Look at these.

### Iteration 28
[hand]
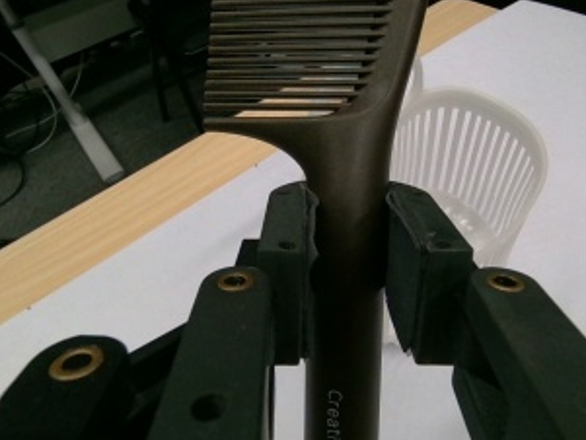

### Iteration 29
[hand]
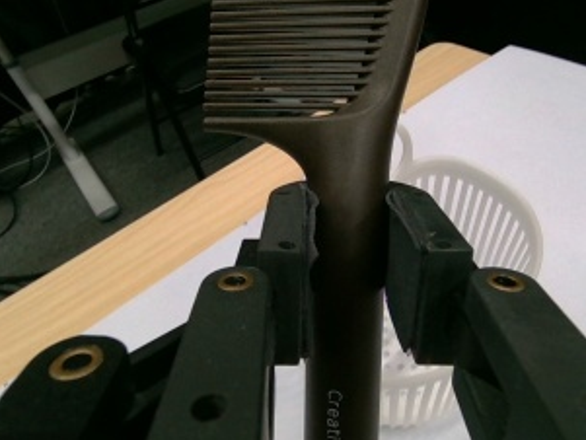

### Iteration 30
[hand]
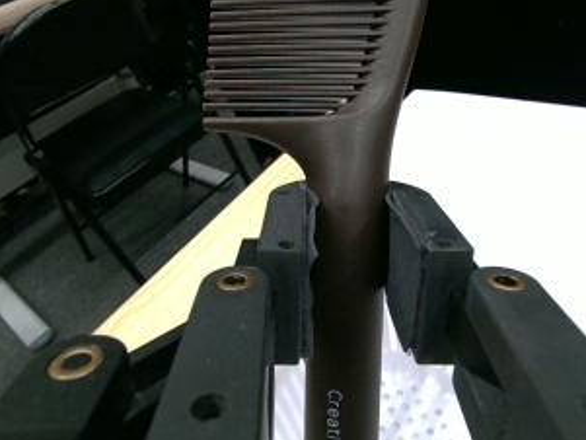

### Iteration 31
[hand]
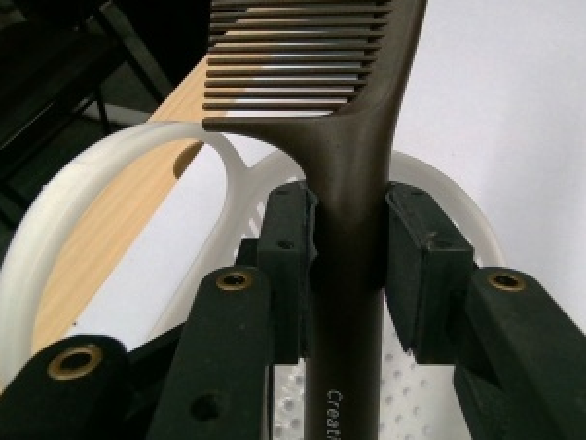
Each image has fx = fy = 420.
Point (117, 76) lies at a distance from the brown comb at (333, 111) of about one thousand eight hundred fifty-four millimetres.
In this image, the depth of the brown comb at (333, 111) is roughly ninety-seven millimetres.
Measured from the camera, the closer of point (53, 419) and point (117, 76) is point (53, 419).
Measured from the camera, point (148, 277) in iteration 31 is two hundred fifty-four millimetres away.
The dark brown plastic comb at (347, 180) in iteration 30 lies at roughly ninety-six millimetres from the camera.
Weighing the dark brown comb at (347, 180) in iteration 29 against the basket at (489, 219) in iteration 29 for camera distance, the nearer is the dark brown comb.
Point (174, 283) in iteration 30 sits three hundred eighty-seven millimetres from the camera.
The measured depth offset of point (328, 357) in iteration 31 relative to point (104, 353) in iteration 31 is thirty-seven millimetres.
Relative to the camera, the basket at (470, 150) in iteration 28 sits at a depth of two hundred fifty-seven millimetres.
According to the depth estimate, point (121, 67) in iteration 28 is one thousand eight hundred eighty-five millimetres from the camera.
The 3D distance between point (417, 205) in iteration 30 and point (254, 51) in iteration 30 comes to fifty-two millimetres.
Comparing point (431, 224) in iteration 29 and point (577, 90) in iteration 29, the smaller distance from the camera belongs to point (431, 224) in iteration 29.
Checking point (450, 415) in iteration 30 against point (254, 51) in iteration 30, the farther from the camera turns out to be point (450, 415) in iteration 30.
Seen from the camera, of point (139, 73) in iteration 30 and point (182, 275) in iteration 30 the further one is point (139, 73) in iteration 30.
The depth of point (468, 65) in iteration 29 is five hundred two millimetres.
